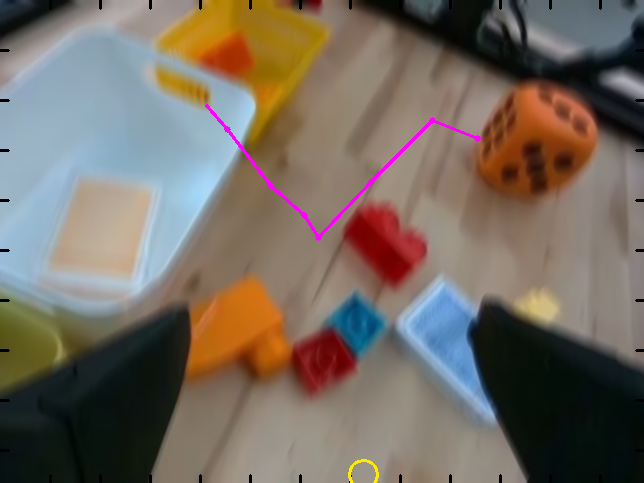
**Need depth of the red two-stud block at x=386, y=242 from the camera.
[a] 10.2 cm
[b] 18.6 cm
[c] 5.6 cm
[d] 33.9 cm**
d

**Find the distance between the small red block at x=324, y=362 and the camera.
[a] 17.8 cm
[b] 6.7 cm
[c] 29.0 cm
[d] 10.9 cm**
c

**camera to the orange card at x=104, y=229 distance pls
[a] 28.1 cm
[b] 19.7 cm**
a

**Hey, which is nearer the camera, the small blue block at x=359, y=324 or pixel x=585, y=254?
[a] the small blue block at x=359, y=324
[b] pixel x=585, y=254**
a

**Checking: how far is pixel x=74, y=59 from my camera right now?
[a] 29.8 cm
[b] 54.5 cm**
a

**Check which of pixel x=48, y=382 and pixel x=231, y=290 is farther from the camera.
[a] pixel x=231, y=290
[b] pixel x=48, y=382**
a

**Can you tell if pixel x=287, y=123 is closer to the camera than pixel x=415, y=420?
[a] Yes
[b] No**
b

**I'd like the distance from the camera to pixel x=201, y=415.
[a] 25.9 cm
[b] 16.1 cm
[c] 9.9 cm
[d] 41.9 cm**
a

